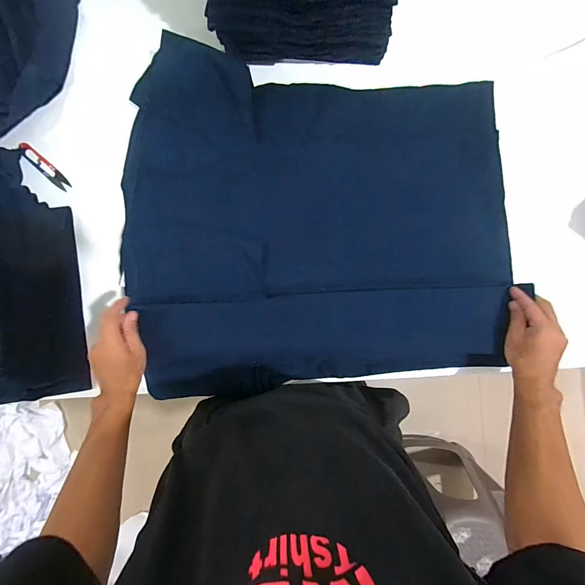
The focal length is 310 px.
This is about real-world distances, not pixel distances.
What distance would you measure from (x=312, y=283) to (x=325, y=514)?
36.7cm

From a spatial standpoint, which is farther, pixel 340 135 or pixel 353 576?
pixel 340 135

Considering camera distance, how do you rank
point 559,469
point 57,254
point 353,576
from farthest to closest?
1. point 57,254
2. point 559,469
3. point 353,576

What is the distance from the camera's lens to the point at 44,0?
0.567 m

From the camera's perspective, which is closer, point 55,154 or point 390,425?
point 390,425

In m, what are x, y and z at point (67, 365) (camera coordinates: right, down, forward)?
(-0.406, 0.131, 0.552)

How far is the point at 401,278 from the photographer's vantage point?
0.577m

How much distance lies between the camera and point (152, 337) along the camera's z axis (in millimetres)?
536

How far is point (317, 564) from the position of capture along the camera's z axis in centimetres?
23.1

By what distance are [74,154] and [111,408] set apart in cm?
48.7

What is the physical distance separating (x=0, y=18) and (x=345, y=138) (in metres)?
0.643

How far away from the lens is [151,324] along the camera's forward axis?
53.6 centimetres

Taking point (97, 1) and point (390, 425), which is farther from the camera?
point (97, 1)

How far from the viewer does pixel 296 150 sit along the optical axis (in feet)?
1.862

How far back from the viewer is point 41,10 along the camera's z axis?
1.844 ft

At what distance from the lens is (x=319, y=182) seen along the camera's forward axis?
1.879ft

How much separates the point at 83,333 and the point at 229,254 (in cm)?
31.2

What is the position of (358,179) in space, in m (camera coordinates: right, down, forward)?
(0.124, -0.213, 0.578)

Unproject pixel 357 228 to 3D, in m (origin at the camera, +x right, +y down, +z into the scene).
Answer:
(0.124, -0.122, 0.583)

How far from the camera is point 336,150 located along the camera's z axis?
57.5 cm

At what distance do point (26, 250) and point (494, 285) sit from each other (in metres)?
0.779

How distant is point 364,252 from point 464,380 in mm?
1241

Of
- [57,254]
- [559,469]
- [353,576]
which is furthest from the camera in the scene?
[57,254]
